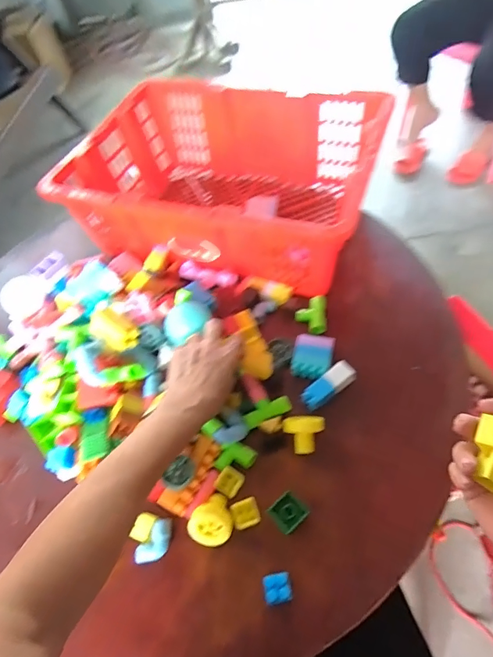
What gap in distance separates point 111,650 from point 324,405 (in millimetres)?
333

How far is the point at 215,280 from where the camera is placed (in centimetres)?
62.4

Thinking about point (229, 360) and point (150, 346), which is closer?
point (229, 360)

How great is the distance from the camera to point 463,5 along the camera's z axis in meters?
1.465

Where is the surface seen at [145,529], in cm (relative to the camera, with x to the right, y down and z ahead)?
(-10.9, 21.7, 44.7)

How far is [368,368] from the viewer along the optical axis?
0.532 m

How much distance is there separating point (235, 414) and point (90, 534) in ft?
0.729

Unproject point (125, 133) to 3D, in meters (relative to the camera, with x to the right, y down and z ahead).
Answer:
(-0.222, -0.357, 0.758)

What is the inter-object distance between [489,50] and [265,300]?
138.5 cm

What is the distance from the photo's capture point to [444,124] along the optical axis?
5.862ft

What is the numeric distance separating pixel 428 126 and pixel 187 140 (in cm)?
143.1

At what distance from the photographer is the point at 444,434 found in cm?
47.4

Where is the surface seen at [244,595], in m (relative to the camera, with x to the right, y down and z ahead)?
(-0.002, 0.273, 0.425)

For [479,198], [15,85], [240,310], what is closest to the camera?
[240,310]

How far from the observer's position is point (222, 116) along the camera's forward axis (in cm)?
82.1

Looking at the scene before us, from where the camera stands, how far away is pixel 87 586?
0.327 meters

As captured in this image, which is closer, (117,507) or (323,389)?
(117,507)

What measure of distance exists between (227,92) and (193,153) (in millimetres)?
133

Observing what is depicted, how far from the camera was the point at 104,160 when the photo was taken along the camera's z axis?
73.6 centimetres

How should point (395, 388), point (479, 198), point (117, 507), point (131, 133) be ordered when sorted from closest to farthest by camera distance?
point (117, 507) < point (395, 388) < point (131, 133) < point (479, 198)

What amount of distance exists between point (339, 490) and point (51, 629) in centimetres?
29.6

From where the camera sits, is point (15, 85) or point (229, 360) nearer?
point (229, 360)

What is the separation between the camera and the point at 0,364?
62.4 cm
